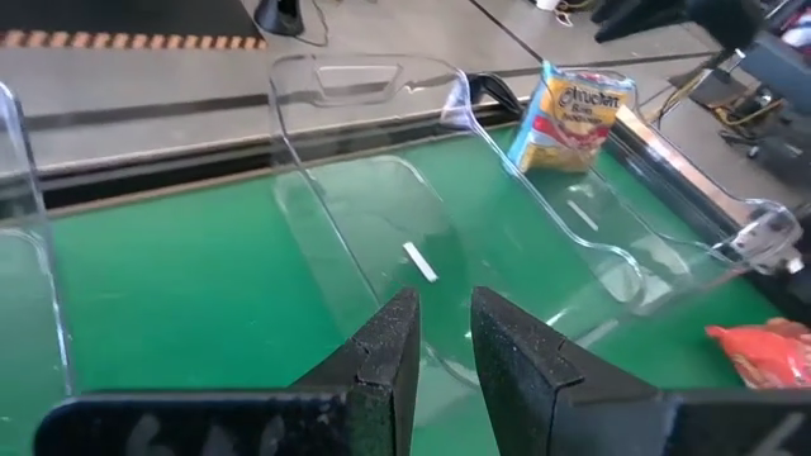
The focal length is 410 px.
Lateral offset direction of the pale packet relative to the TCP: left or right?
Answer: Right
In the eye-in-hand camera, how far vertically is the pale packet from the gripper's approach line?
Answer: Up by 0.9 inches
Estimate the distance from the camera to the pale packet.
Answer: Approx. 16.6 inches
